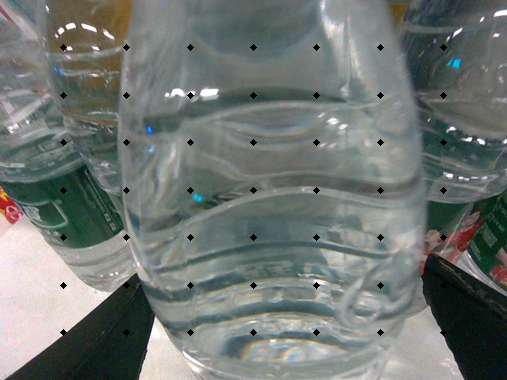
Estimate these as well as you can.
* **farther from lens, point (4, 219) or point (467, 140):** point (4, 219)
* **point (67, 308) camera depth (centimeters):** 24
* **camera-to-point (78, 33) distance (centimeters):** 12
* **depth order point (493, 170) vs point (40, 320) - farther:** point (40, 320)
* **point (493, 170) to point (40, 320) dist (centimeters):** 29
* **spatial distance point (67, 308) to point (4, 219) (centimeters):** 14
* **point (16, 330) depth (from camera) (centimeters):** 23
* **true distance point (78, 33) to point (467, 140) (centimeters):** 15
